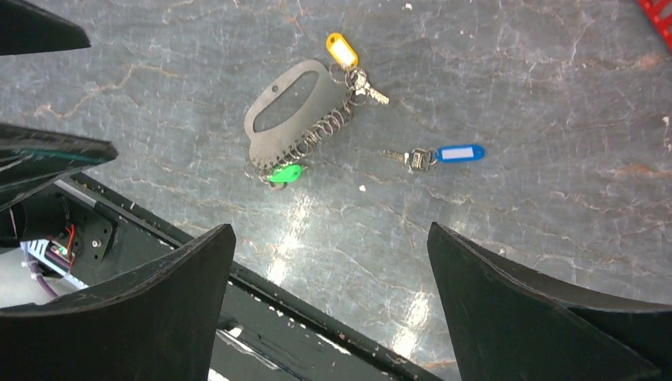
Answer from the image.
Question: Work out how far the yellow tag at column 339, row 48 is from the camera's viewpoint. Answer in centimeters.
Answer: Close to 38.3 centimeters.

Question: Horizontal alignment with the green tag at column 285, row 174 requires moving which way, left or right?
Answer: Left, judging by the image.

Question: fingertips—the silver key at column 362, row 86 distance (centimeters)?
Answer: That's about 26.8 centimeters.

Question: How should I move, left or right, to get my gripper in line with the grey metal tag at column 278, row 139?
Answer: left

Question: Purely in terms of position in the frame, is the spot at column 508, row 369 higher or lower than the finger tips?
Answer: The spot at column 508, row 369 is lower in the frame.

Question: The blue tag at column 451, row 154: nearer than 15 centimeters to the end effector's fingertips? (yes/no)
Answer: No.

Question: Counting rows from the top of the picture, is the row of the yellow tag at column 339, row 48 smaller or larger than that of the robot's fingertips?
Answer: The row number is smaller for the yellow tag at column 339, row 48.

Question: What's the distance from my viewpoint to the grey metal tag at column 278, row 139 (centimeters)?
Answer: About 40.3 centimeters.

